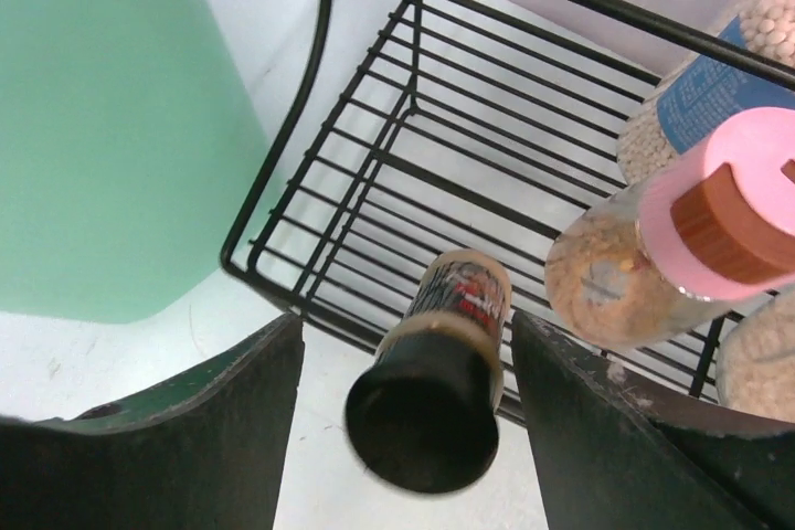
**The black cap: how wide?**
around 1.5 inches

**I want to know how far the black cap is from the camera.**
around 4.6 inches

**What distance separates the pink-lidded jar from the camera?**
around 4.7 inches

